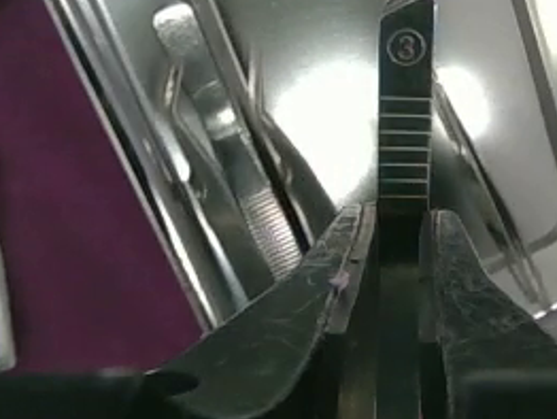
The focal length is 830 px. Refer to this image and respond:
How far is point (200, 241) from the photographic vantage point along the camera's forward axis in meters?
0.24

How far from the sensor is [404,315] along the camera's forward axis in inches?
5.34

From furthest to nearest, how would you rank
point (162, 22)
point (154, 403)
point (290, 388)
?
point (162, 22) > point (290, 388) > point (154, 403)

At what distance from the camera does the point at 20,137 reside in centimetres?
23.3

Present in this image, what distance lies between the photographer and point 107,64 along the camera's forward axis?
21.9 cm

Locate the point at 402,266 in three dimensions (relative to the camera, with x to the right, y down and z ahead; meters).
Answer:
(0.021, 0.009, 0.138)

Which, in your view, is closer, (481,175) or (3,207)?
(3,207)

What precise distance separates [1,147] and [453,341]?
6.90 inches

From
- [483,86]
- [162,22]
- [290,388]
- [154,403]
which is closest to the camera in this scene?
[154,403]

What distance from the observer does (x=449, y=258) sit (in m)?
0.11

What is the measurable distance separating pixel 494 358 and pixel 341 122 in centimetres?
17.1

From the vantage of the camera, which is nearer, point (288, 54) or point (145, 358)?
point (288, 54)

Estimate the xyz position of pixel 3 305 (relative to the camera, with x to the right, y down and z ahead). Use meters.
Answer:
(-0.071, 0.025, 0.239)

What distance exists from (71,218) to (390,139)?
13.2cm

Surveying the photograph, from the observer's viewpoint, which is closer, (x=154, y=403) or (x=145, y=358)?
(x=154, y=403)

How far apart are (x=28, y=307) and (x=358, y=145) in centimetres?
10.2

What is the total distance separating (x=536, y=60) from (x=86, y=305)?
153 millimetres

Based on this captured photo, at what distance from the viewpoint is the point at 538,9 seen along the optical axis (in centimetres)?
24.8

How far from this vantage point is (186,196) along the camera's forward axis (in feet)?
0.78

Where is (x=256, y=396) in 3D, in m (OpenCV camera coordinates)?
(-0.002, 0.016, 0.073)

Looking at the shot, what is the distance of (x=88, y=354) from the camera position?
0.836ft

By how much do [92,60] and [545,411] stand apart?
16.8 cm

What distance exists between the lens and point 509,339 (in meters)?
0.09
